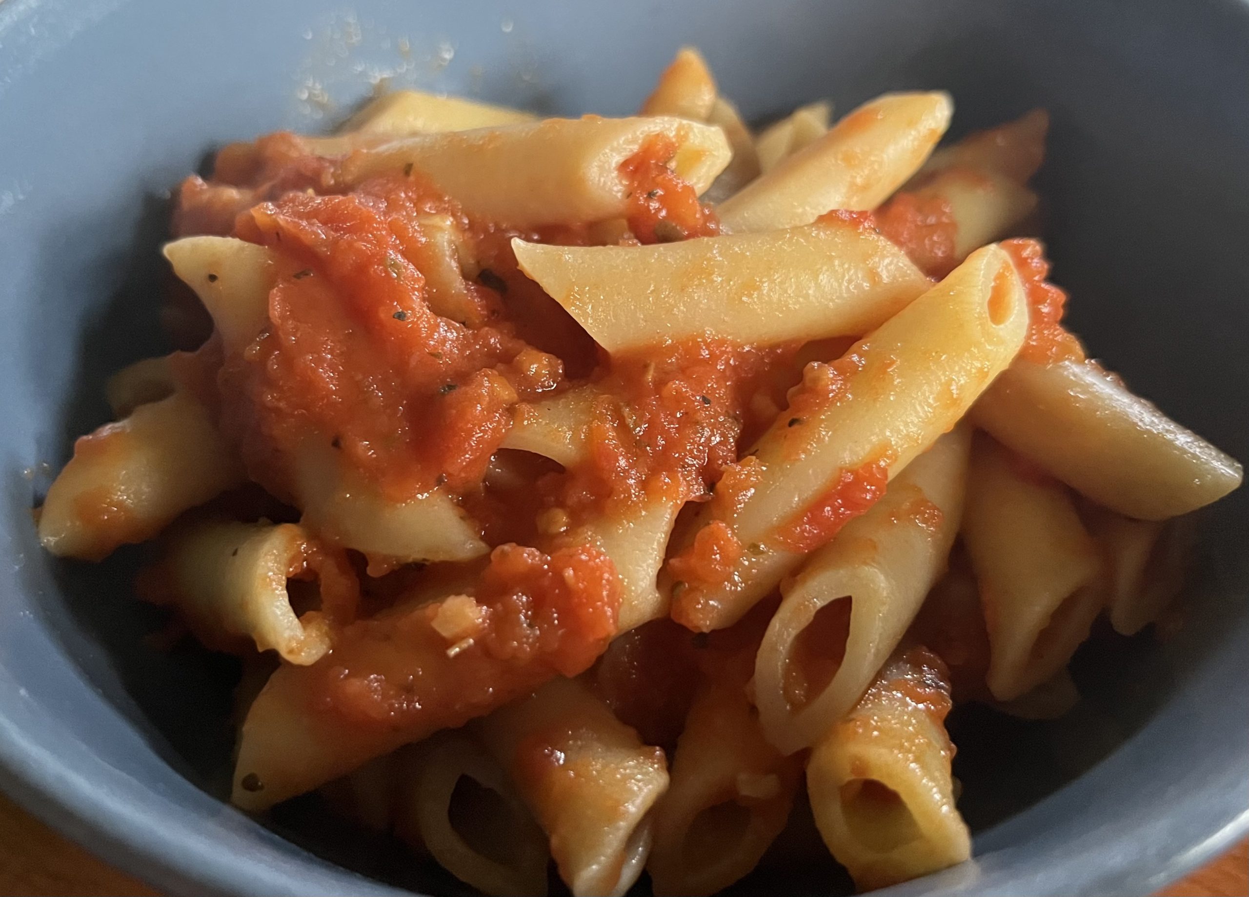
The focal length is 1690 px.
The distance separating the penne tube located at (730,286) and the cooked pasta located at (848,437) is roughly 22 mm.
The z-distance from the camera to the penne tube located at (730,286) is 193 mm.
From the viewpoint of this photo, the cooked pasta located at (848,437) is 186 mm away.
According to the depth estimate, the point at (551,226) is 206 mm from the camera.
